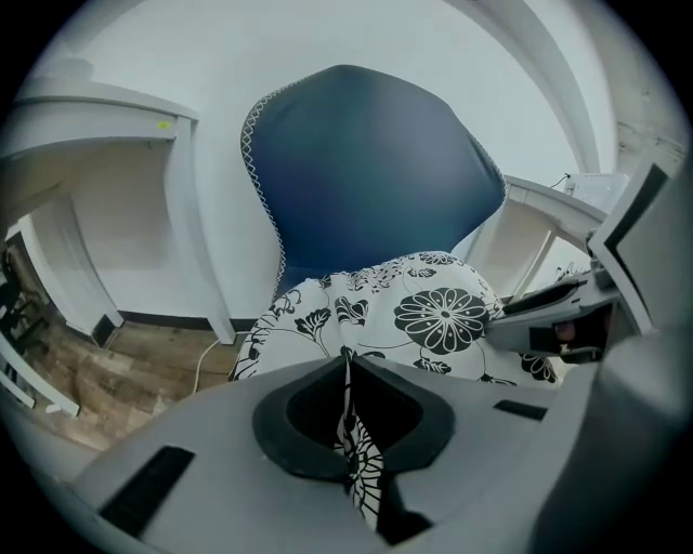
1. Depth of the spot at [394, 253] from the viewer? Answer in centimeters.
Roughly 29.9 centimeters.
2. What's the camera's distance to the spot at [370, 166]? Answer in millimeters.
Roughly 204 millimeters.
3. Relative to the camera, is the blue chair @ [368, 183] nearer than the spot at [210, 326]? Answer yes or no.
Yes.
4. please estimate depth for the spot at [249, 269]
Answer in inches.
Roughly 18.2 inches.
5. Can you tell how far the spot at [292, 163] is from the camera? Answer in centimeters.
Roughly 17.3 centimeters.
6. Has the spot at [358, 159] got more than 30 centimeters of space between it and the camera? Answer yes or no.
No.
